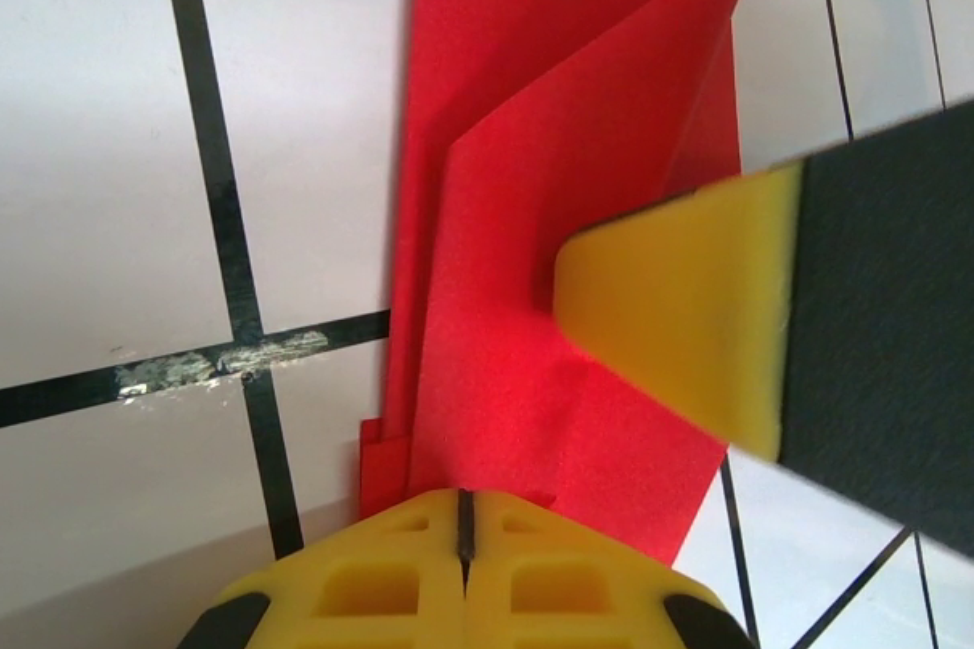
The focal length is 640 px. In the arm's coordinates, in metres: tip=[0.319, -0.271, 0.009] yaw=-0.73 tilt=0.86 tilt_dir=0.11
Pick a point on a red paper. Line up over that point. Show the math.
Red paper: at (568, 58)
Spot straight below the gripper: (448, 517)
Offset right in the image ≈ 0.019 m
Offset up in the image ≈ 0.076 m
Image right, in the arm's axes = (cos(yaw), sin(yaw)) = (cos(-0.73), sin(-0.73)) = (0.745, -0.667)
Image up, in the arm's axes = (-sin(yaw), cos(yaw)) = (0.667, 0.745)
Move = offset right × image right + offset up × image up = 0.019 × (0.745, -0.667) + 0.076 × (0.667, 0.745) = (0.065, 0.044) m
Target = tip + move = (0.319, -0.271) + (0.065, 0.044) = (0.384, -0.227) m
Length of the move = √(0.065² + 0.044²) = 0.078 m
Lined up to begin with (within 0.02 m)? 0.078 ≥ 0.02, so no
